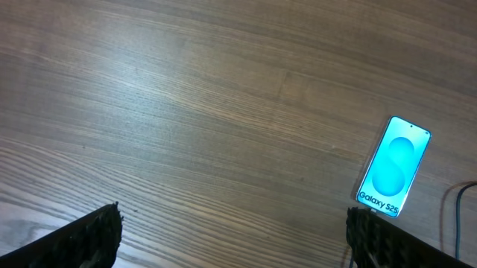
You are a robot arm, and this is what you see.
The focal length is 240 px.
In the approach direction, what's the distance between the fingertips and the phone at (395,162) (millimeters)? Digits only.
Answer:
245
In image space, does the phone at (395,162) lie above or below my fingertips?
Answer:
above
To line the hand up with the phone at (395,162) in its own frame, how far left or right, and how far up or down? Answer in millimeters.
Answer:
right 243 and down 131
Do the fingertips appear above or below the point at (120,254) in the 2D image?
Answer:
above
